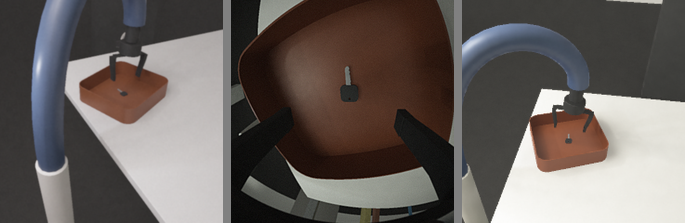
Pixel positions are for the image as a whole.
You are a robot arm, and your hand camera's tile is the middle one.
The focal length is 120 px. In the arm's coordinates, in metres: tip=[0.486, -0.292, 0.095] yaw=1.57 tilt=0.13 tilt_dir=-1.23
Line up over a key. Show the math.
Key: pixel (349, 89)
Where the gripper would land: (351, 93)
Offset right in the image ~ -0.004 m
Offset up in the image ~ 0.007 m
Image right, in the arm's axes = (cos(yaw), sin(yaw)) = (cos(1.57), sin(1.57)) = (0.001, 1.000)
Image up, in the arm's axes = (-sin(yaw), cos(yaw)) = (-1.000, 0.001)
Move = offset right * image right + offset up * image up = -0.004 * (0.001, 1.000) + 0.007 * (-1.000, 0.001) = (-0.007, -0.004) m
Target = tip + move = (0.486, -0.292) + (-0.007, -0.004) = (0.479, -0.296) m
Distance to move = sqrt((-0.007)**2 + (-0.004)**2) = 0.008 m
Lined up before the move (within 0.02 m)? 0.008 < 0.02, so yes
